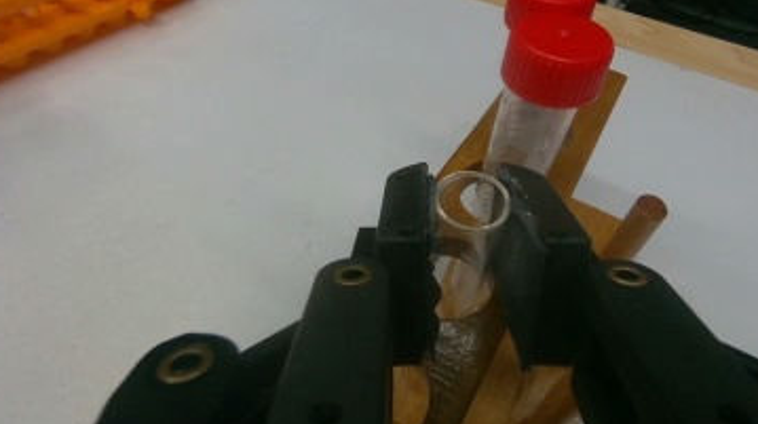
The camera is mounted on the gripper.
Give the depth of the red cap @ <558, 49> relative to the camera. -> About 0.087 m
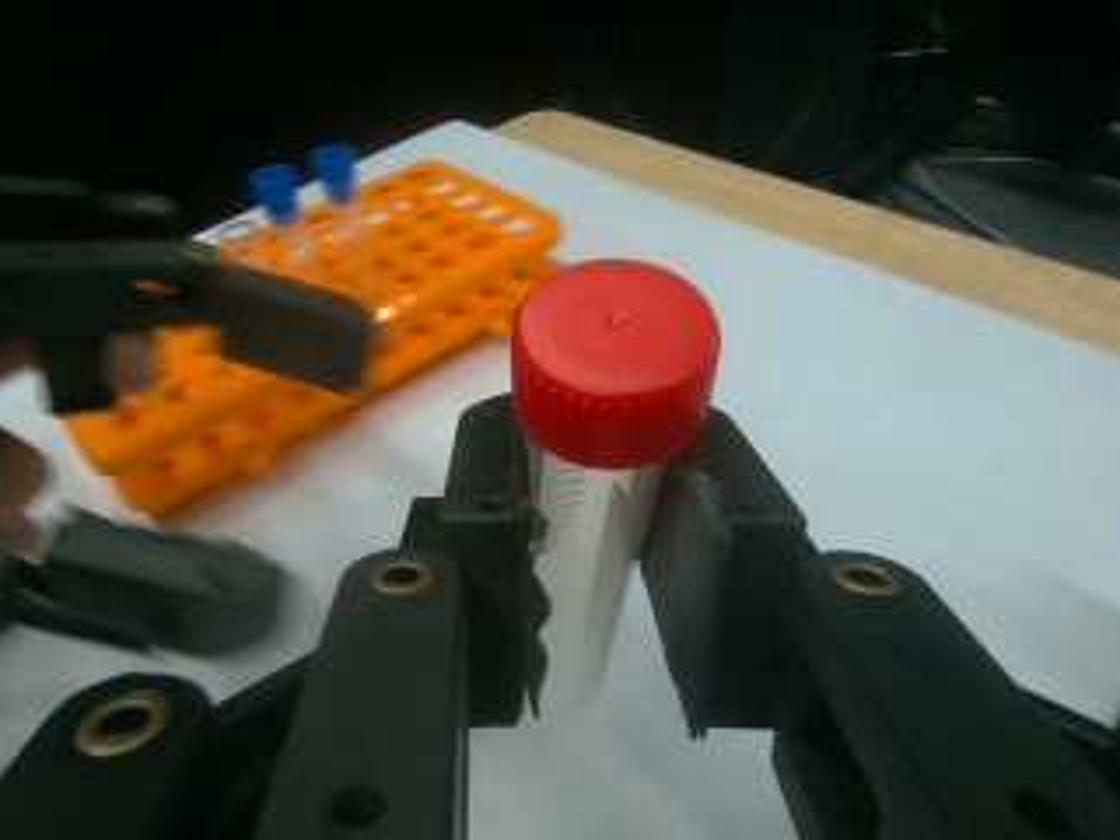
Give the depth of the orange rack relative to the camera. -> About 0.373 m
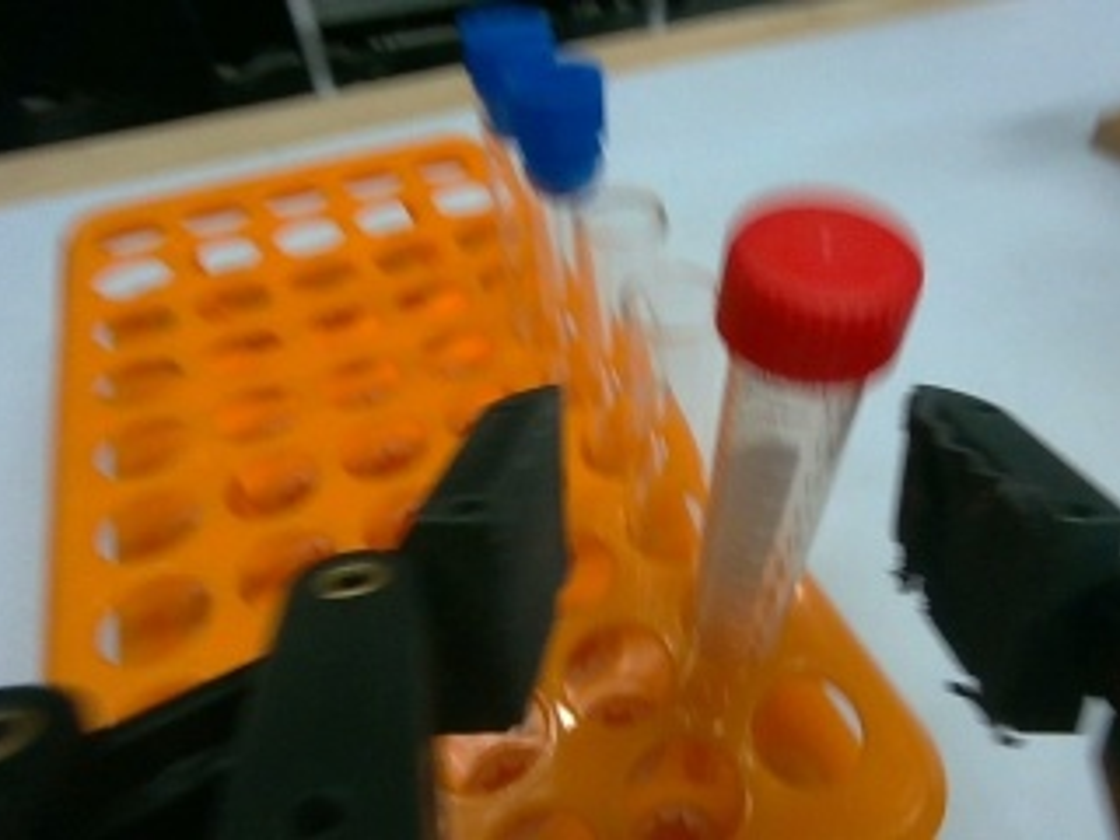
Give the depth of the orange rack relative to the camera. -> About 0.184 m
